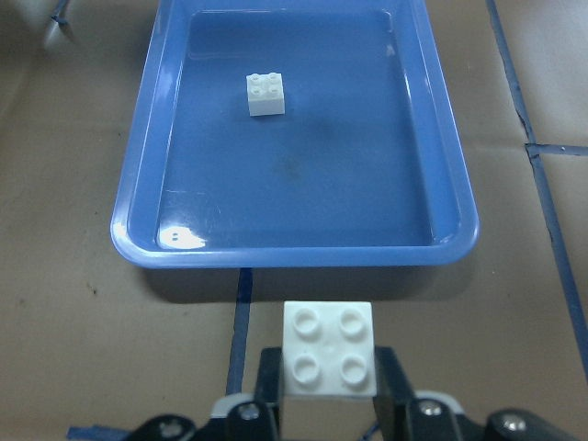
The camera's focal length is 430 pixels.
Input: In this picture, how far from the camera is the point at (573, 287), in cm? Reply in plain English.
Output: The depth is 31.0 cm.
Input: Estimate how far from the lens the point at (220, 88) is. In cm, please. Reply in plain English.
Output: It's 40.9 cm away.
Input: So how far away from us is the point at (198, 313) in this picture, in cm? Reply in plain English.
Output: It's roughly 30.2 cm from the lens.
Input: Let me know the depth of the point at (254, 362). In cm, please. Reply in plain English.
Output: About 28.6 cm from the camera.
